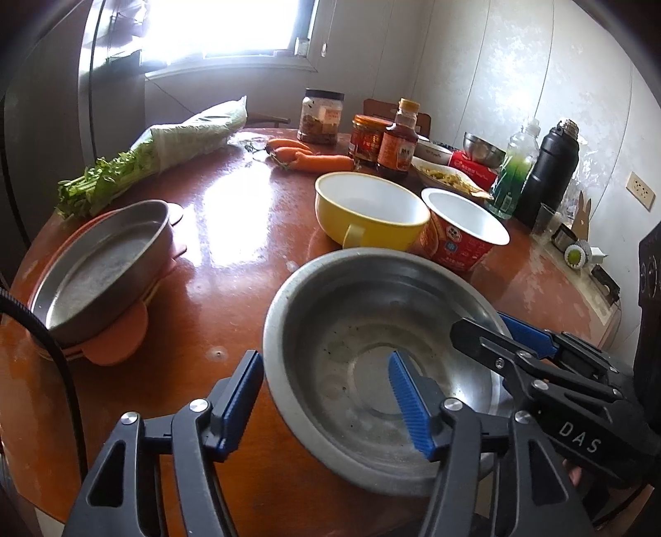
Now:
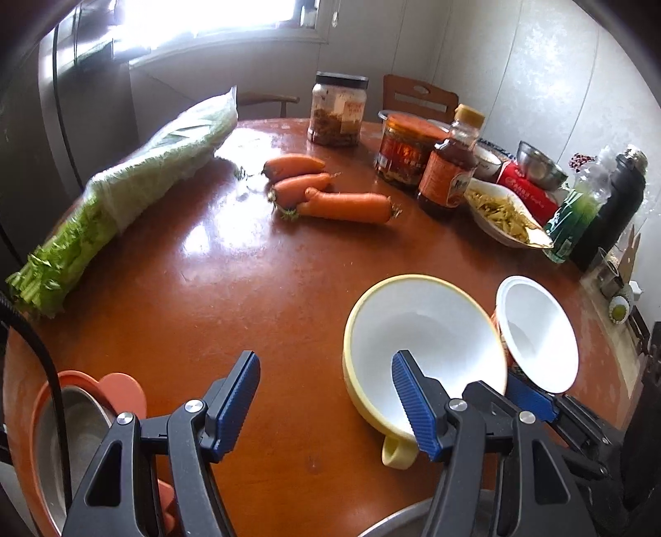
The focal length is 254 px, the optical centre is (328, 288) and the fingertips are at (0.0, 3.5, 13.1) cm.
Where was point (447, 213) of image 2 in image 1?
[399, 175]
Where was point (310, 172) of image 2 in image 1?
[300, 147]
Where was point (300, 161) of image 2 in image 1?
[292, 142]
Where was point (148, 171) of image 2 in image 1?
[188, 134]
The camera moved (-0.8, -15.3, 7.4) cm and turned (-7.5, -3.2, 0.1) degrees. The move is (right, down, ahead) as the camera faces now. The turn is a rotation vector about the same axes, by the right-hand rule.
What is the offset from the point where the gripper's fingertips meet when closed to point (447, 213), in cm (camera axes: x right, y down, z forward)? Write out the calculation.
In image 1: (399, 175)
Lens distortion: too large to triangulate
Estimated depth ≈ 29.5 cm
Right of the camera ≈ 15.6 cm
Down from the camera ≈ -9.8 cm
Offset = (right, down, depth) − fingertips = (15.6, -9.8, 29.5) − (0.0, 3.5, 13.1) = (15.6, -13.3, 16.4) cm
Is that point where the fingertips would close? no
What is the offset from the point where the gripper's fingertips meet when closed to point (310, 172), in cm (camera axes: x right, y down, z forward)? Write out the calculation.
In image 1: (300, 147)
Lens distortion: too large to triangulate
Estimated depth ≈ 30.9 cm
Right of the camera ≈ -2.3 cm
Down from the camera ≈ -15.3 cm
Offset = (right, down, depth) − fingertips = (-2.3, -15.3, 30.9) − (0.0, 3.5, 13.1) = (-2.3, -18.8, 17.8) cm
Is that point where the fingertips would close? no
